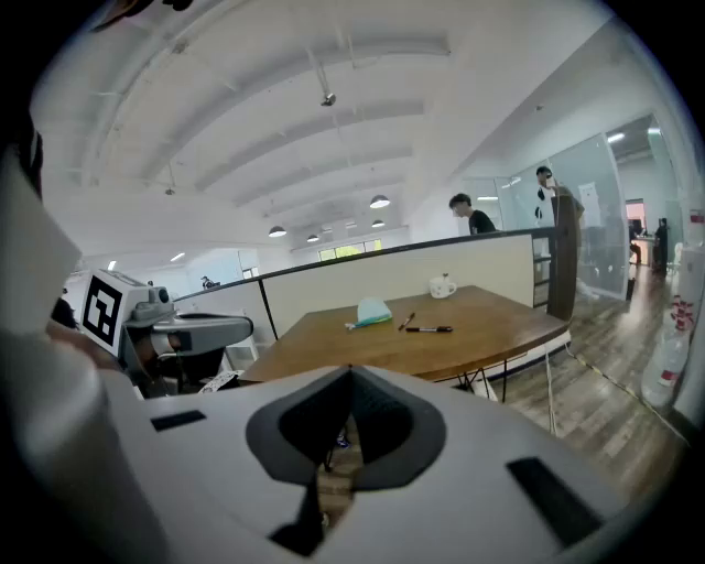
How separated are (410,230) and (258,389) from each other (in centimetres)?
595.6

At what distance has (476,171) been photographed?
2989 mm

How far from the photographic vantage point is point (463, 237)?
33.10 inches

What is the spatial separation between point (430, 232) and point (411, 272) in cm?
421.8

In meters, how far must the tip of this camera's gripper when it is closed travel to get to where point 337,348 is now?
0.437

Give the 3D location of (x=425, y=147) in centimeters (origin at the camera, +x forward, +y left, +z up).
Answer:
(293.2, -158.3, 301.7)

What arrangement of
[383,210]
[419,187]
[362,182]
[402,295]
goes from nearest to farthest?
[402,295] → [419,187] → [362,182] → [383,210]

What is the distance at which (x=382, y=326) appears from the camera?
0.608 m

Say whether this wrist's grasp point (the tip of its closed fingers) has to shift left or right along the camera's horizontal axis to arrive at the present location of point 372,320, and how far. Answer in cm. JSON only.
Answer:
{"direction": "right", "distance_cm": 8.0}

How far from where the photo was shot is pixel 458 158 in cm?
213.7

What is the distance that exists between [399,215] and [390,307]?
17.940 ft

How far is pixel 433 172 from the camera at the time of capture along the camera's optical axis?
313.1 centimetres

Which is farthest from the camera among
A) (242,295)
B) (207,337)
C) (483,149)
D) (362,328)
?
(483,149)

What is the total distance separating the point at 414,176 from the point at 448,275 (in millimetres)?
4501

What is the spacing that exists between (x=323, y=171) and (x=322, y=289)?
13.909 feet

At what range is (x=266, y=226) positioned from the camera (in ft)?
16.868

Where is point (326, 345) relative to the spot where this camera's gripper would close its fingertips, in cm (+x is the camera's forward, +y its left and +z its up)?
(43.8, 8.9, -16.3)

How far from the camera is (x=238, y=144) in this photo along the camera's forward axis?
7.875 ft

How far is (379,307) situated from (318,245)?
5504mm

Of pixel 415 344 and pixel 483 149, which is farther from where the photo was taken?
pixel 483 149

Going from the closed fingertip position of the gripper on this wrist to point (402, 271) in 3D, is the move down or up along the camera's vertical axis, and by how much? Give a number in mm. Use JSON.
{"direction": "up", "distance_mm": 112}

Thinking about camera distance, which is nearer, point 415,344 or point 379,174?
point 415,344

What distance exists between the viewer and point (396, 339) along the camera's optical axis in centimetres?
49.4

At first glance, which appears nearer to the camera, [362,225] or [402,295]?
[402,295]

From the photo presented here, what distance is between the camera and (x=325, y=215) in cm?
550.3

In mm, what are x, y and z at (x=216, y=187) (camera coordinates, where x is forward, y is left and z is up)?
(3262, 3626, 2484)

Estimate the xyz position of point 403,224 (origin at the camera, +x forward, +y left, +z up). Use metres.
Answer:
(5.493, -1.710, 2.030)
